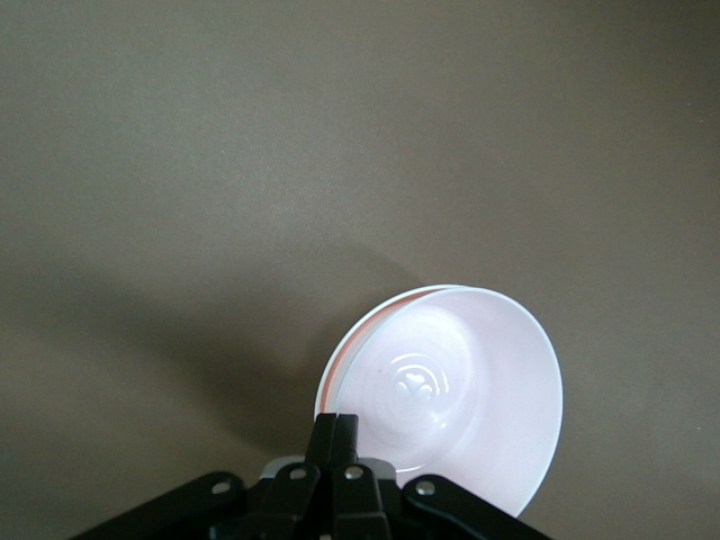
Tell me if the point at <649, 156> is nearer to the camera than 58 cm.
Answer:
Yes.
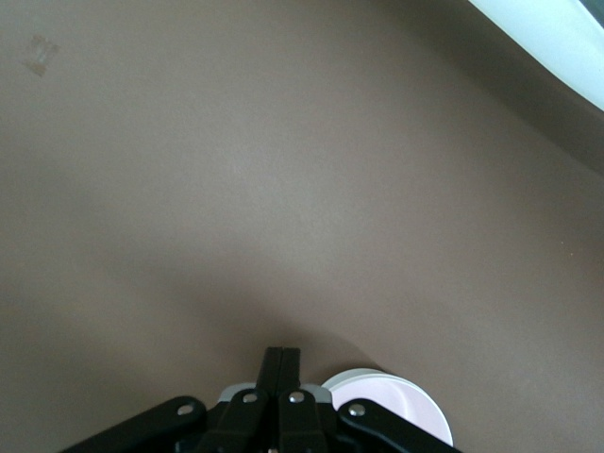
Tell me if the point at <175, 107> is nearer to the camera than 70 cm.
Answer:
Yes.
